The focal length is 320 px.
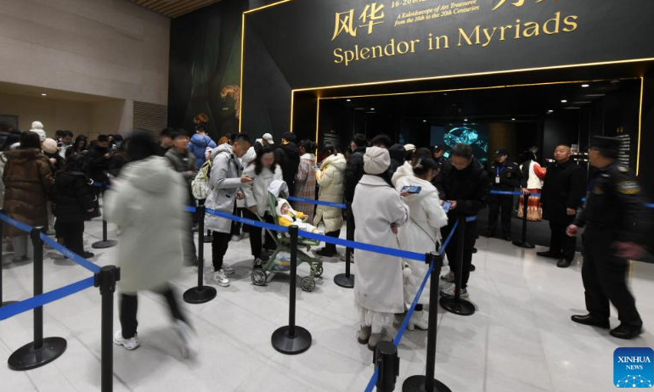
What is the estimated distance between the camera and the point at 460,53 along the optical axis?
544 centimetres

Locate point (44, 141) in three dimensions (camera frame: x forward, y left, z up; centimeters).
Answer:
(464, 403, 78)

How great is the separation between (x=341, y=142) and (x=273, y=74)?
8.24 feet

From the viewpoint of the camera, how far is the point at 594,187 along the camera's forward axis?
8.89 ft

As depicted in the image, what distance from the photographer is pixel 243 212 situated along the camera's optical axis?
3.75 metres

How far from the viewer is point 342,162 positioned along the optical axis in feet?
15.8

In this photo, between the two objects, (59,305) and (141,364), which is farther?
(59,305)

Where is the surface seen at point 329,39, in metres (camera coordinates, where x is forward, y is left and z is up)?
(6.78, -0.06, 3.27)

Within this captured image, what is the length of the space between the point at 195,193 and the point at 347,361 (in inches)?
97.3

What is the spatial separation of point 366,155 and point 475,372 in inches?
67.4

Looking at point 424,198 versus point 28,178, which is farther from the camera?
point 28,178

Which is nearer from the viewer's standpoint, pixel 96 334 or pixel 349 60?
pixel 96 334

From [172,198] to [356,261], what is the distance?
1.36 metres

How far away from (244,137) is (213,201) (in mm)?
763

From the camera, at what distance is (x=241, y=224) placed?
5697mm

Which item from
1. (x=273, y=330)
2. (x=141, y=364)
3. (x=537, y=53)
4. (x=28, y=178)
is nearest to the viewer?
(x=141, y=364)

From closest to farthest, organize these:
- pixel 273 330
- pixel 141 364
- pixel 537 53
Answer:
pixel 141 364, pixel 273 330, pixel 537 53

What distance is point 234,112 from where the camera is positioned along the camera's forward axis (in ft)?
33.9

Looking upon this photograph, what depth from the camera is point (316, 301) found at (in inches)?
129

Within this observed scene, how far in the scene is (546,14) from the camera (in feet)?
15.7

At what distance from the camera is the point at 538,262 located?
15.3ft

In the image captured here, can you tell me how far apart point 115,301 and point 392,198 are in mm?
2829

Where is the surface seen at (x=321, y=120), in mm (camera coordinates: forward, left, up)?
(7983, 134, 1851)
